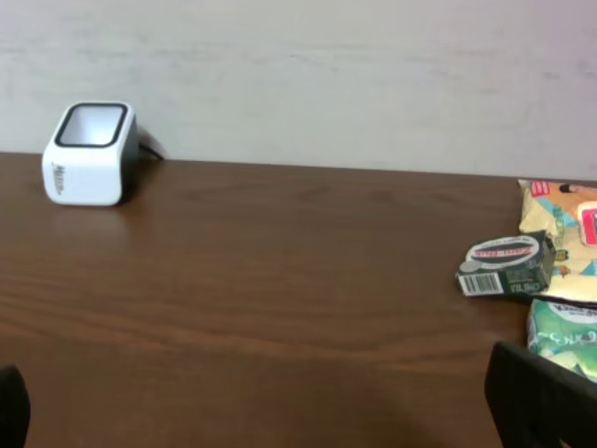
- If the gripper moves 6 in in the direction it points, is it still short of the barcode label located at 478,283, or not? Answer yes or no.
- yes
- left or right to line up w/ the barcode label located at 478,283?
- right
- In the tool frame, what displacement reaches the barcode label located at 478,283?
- right by 7.4 in; down by 4.7 in; forward by 9.5 in
